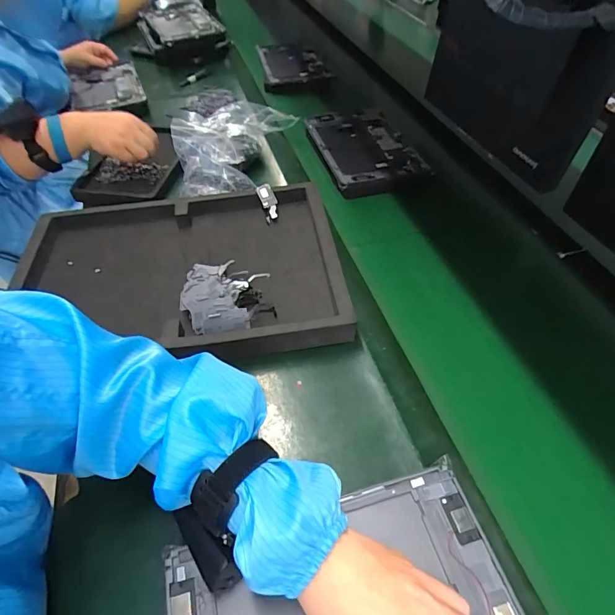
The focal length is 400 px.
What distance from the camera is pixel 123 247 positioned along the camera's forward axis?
0.58m

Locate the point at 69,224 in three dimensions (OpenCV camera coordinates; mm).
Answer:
(-361, -127, 610)

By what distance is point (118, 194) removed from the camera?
65.8 centimetres

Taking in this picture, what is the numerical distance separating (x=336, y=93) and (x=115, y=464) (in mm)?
995

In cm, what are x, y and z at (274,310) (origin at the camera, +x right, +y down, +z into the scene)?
(-4.0, 0.3, 49.3)

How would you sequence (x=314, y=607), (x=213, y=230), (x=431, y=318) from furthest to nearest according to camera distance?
(x=213, y=230)
(x=431, y=318)
(x=314, y=607)

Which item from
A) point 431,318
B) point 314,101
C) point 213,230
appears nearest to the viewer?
point 431,318

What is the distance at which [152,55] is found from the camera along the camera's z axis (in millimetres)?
1017

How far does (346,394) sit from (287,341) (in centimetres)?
9.0

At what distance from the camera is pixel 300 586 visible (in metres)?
0.25

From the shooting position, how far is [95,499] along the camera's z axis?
380 millimetres

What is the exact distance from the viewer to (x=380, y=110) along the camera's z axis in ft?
2.83

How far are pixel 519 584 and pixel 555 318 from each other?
470mm

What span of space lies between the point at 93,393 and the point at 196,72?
973 mm

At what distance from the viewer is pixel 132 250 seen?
582 mm

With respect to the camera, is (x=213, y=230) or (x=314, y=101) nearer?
(x=213, y=230)

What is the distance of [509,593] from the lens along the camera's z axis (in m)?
0.30

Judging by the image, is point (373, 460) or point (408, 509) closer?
point (408, 509)

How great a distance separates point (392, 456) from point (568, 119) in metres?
0.54

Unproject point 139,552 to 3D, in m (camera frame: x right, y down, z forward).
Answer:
(-0.148, 0.215, 0.353)

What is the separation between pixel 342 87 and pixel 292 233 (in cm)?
62.7

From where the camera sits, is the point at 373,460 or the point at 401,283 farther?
the point at 401,283

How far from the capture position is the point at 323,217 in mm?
592
